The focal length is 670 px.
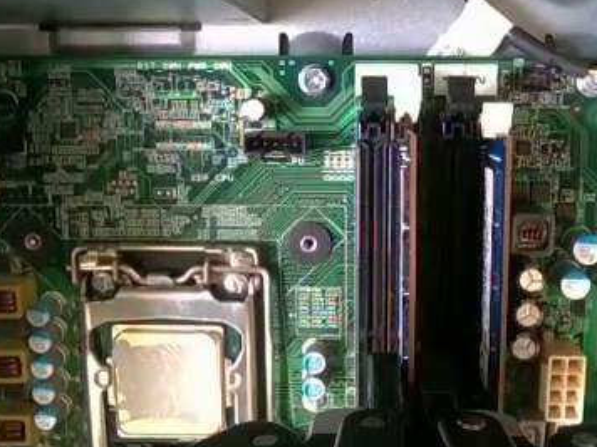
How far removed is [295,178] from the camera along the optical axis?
0.577 ft

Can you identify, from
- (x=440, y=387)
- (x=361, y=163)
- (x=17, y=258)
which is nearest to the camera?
(x=440, y=387)

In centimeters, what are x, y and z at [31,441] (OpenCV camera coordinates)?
(-7.3, 5.9, 19.2)

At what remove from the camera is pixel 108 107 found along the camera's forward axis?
0.580 feet

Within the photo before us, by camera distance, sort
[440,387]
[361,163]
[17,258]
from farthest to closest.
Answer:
[17,258] → [361,163] → [440,387]

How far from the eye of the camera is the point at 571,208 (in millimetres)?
170

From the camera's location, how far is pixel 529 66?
16.4cm

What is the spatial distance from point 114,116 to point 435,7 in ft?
0.294

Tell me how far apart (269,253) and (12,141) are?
0.074 m

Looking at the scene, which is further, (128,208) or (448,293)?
(128,208)

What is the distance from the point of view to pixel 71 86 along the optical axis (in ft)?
0.579

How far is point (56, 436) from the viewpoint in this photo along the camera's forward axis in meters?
0.196

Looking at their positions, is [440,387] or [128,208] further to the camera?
[128,208]

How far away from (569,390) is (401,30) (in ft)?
0.347

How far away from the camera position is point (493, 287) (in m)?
0.148

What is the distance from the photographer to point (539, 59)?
16.1 cm

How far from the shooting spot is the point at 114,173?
180 millimetres

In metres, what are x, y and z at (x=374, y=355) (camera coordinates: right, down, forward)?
(0.018, 0.031, 0.155)

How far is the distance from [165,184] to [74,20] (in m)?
0.050

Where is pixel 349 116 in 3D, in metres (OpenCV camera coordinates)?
(0.013, -0.028, 0.171)

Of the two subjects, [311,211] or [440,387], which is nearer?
[440,387]

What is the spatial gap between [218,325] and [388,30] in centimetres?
9.1

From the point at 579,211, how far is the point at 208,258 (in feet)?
0.326
